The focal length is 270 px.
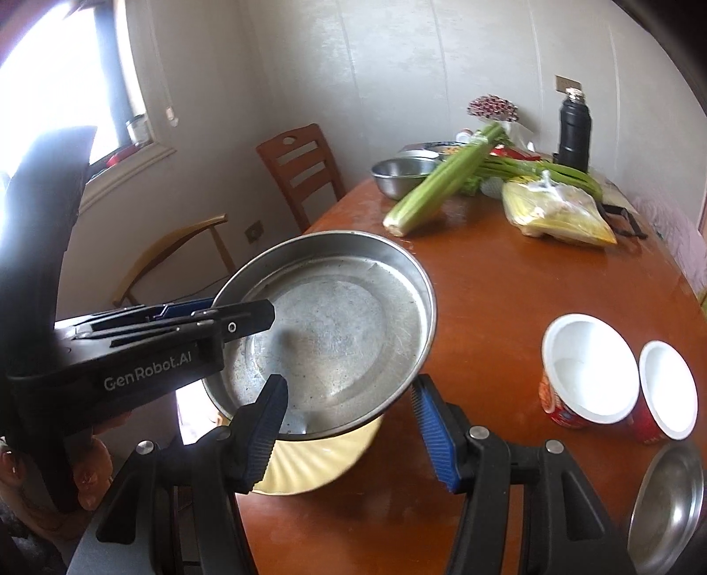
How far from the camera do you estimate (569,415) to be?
0.490 feet

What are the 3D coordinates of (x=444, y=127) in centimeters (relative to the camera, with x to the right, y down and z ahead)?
(39.5, -76.4, 90.3)

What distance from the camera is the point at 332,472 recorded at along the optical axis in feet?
0.527

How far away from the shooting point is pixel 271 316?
6.26 inches

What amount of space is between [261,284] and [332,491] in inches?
6.65

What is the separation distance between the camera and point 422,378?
4.31 inches

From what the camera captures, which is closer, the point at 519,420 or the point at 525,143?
the point at 519,420

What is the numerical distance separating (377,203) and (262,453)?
53.5 cm

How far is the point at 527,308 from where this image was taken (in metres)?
0.273

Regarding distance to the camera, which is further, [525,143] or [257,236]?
[257,236]

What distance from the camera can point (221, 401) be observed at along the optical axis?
126 millimetres

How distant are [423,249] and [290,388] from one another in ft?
1.022

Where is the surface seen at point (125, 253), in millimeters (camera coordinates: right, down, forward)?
(-742, -184, 652)

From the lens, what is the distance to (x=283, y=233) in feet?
4.623

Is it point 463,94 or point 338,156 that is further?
point 338,156

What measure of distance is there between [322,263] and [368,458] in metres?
0.156

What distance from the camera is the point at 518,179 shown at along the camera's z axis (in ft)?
1.385

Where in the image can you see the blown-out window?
(66, 75)
